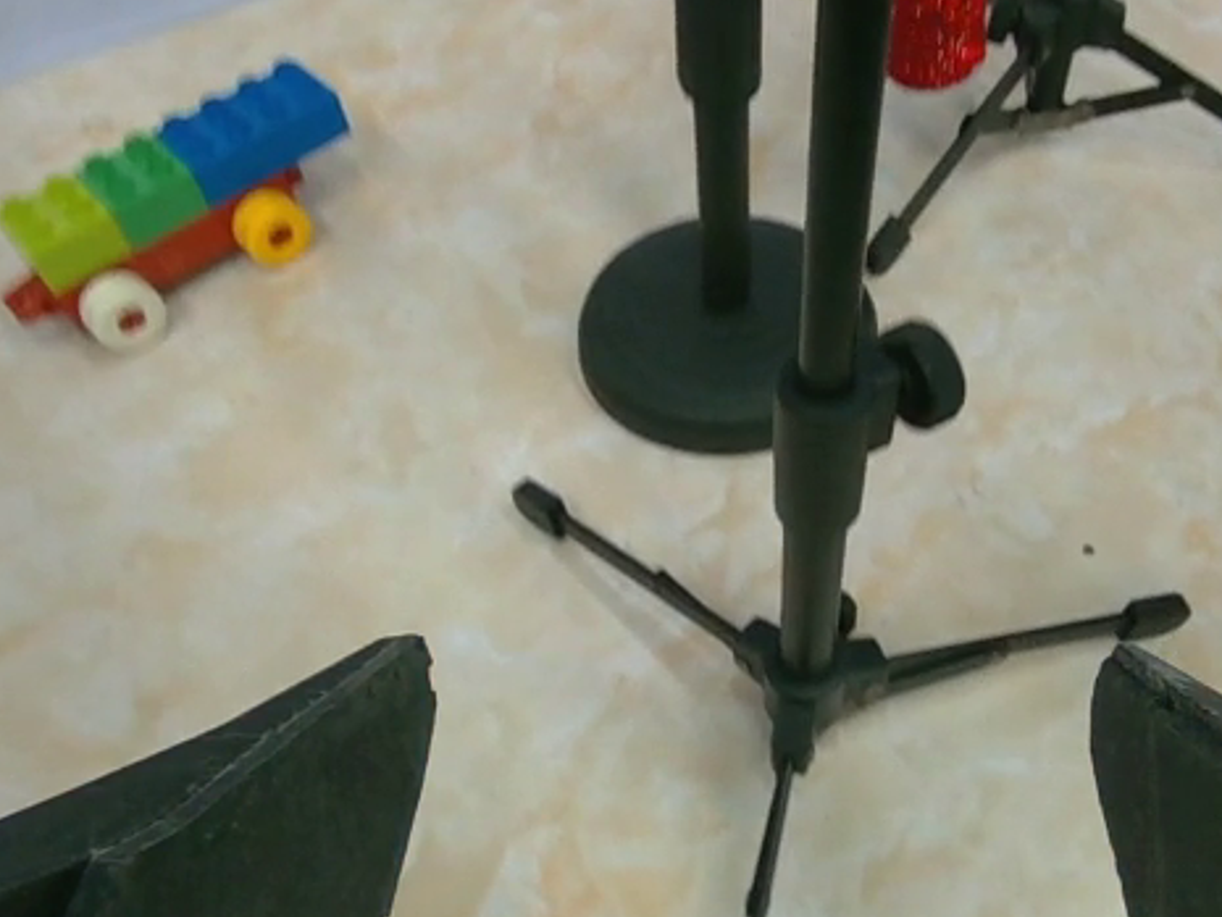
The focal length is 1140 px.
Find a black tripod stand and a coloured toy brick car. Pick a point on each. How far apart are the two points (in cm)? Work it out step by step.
Black tripod stand: at (1060, 19), depth ≈ 43.2 cm
Coloured toy brick car: at (177, 198), depth ≈ 42.0 cm
Offset in the image plane ≈ 34.0 cm
Depth offset = 43.2 - 42.0 = 1.2 cm
Straight-line distance = √(offset in the image plane² + depth offset²) = √(34.0² + 1.2²) = 34.0 cm
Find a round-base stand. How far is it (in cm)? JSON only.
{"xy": [679, 361], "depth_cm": 40.0}
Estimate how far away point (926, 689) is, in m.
0.34
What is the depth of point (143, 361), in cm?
42.7
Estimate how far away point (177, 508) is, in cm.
38.8
